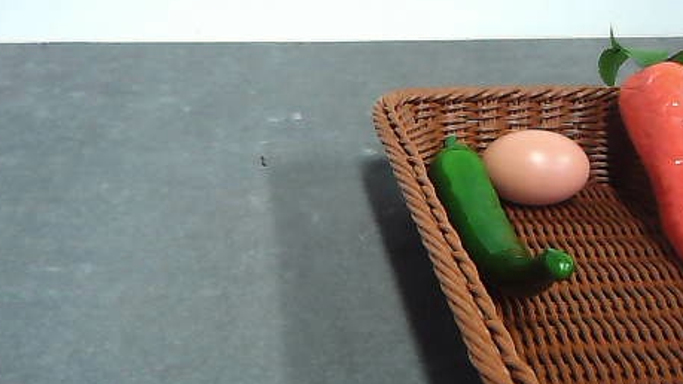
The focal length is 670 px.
Operator: If the green pepper at pixel <506, 264> were spun around to face directly away from the carrot, which side of the picture would it be facing, left or right? Format: JSON
Robot: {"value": "left"}
Operator: To drag a selection box from the center of the egg at pixel <536, 167> to the center of the carrot in top-origin pixel coordinates, would the y displacement be positive or negative? Format: JSON
Robot: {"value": "negative"}
Operator: To push the carrot away from the egg at pixel <536, 167>, should I put my hand on the right or left side of the carrot, as seen from the camera? Format: JSON
Robot: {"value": "left"}
Operator: After a left-right mirror of this image, would the green pepper at pixel <506, 264> sit in the right or left half? Format: JSON
Robot: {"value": "left"}
